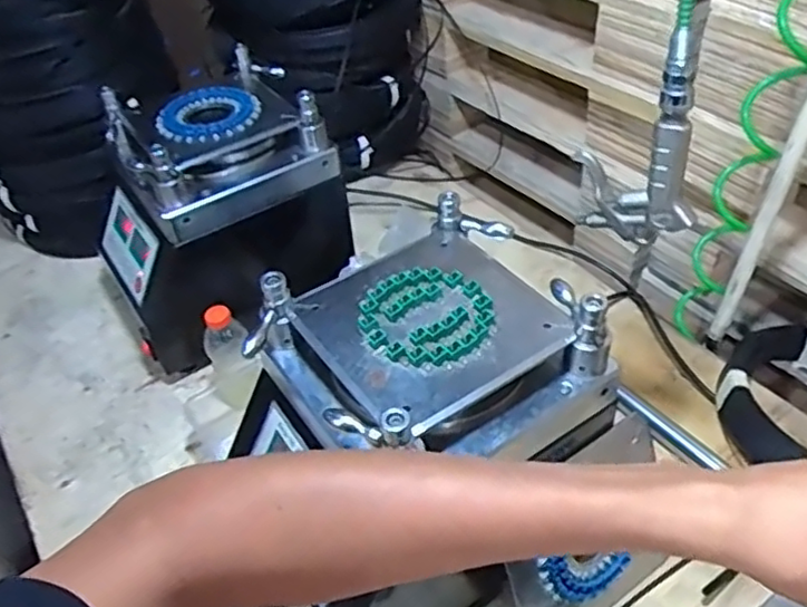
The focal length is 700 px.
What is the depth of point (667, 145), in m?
0.53
